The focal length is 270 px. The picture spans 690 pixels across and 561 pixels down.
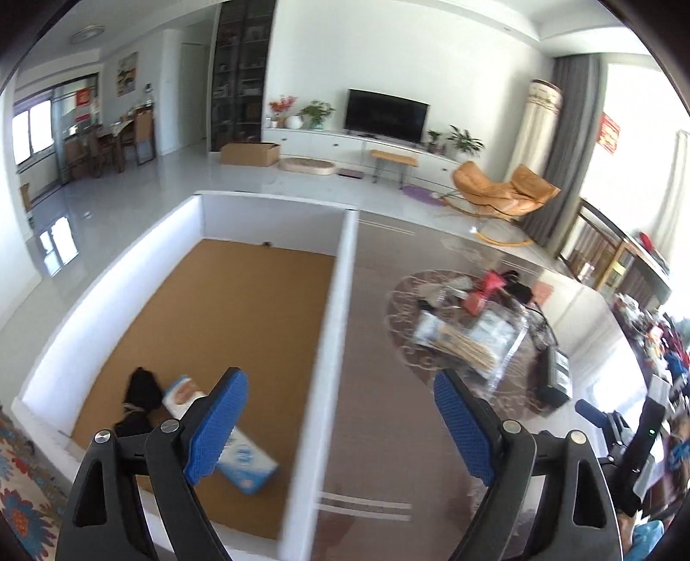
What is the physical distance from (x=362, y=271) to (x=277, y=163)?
8.831 ft

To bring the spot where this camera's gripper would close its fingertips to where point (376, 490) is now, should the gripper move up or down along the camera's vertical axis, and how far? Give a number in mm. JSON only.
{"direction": "down", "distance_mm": 159}

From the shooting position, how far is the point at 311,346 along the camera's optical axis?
34.7 centimetres

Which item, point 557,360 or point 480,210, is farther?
point 480,210

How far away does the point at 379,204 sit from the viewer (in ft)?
6.871

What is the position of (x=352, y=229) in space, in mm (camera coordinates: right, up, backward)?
(22, 105, -388)

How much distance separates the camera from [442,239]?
0.640 m

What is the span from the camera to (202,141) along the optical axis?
3.699m

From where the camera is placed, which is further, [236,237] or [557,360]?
[236,237]

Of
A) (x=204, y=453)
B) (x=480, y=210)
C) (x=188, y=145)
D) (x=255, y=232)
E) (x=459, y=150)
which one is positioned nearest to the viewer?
(x=204, y=453)

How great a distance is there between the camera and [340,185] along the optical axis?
7.637ft

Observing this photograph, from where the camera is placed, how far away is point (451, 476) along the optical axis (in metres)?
0.232

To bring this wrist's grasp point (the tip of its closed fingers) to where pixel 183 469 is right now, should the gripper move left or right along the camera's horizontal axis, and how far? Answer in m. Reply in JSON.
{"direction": "left", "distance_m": 0.043}

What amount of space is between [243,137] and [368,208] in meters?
2.061

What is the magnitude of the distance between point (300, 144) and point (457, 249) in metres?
2.703

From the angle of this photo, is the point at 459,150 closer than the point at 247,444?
No

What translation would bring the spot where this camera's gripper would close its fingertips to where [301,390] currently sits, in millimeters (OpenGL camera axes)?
(-42, -70, -167)

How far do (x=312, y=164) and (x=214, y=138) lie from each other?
5.064ft

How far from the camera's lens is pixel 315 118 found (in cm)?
248.2

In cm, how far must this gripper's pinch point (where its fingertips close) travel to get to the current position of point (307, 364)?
20.4

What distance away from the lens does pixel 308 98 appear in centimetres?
239.2

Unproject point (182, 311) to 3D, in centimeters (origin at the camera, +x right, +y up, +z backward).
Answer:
(-23.4, -1.7, -35.2)

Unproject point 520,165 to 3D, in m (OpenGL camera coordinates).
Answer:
(1.756, 1.295, -1.865)

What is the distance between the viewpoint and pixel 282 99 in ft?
7.967

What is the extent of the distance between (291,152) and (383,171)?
42.60 inches

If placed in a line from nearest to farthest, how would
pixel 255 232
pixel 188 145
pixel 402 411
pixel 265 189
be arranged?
pixel 402 411 → pixel 255 232 → pixel 265 189 → pixel 188 145

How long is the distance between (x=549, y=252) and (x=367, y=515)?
292.0cm
